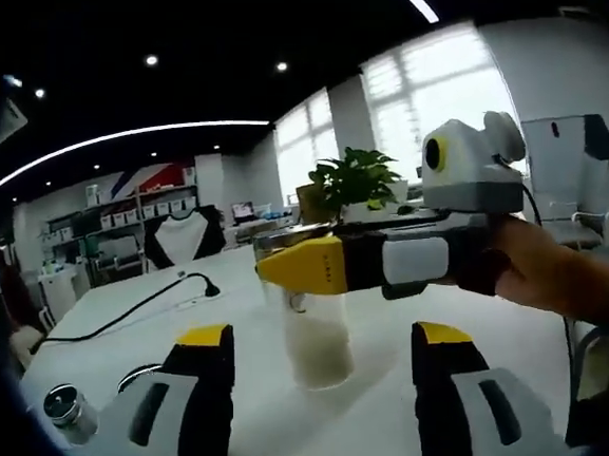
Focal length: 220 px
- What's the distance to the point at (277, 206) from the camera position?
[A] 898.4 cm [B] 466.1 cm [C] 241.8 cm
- B
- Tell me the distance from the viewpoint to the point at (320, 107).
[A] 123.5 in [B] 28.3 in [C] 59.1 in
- A
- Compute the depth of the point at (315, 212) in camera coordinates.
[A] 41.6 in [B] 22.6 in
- A
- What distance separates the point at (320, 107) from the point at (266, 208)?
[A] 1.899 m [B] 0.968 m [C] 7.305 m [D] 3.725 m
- A
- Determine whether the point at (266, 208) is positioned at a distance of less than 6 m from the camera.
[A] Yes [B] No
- A
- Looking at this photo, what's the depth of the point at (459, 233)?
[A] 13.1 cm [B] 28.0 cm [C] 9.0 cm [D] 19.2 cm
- C
